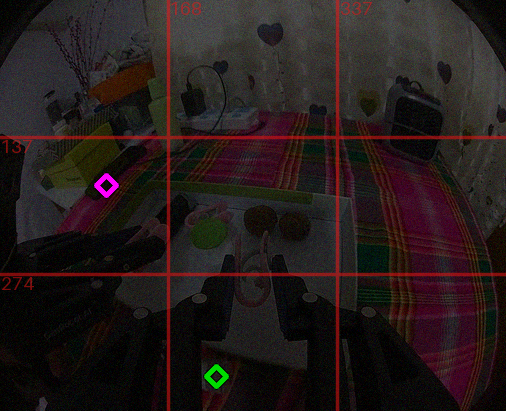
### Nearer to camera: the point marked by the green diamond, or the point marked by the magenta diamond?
The point marked by the green diamond.

